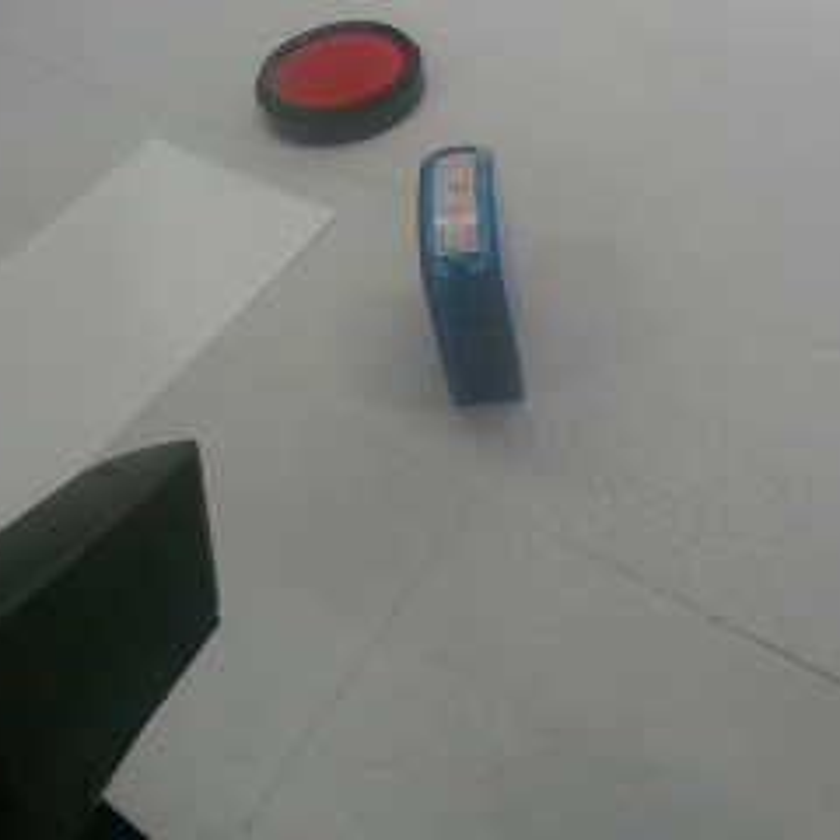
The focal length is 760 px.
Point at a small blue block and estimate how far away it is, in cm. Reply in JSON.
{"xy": [470, 274], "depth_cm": 18.3}
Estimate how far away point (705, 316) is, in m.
0.233
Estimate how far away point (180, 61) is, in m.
0.352
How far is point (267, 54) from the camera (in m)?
0.346
